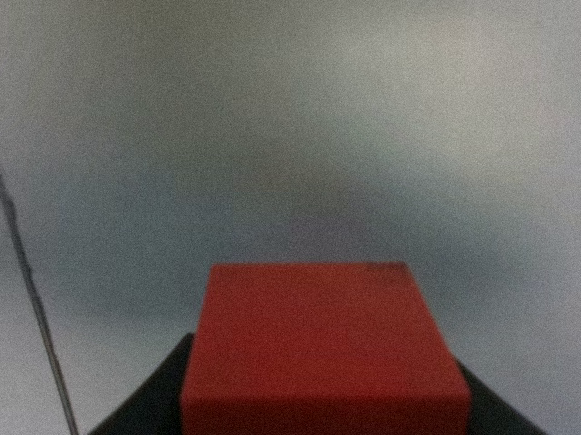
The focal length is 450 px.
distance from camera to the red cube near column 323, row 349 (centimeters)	8.2
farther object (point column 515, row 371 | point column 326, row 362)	point column 515, row 371
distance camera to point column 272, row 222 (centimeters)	14.7
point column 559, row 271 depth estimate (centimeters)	15.3
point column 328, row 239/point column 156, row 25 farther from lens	point column 328, row 239
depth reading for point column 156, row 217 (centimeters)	14.7
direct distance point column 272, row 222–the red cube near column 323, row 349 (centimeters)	6.9
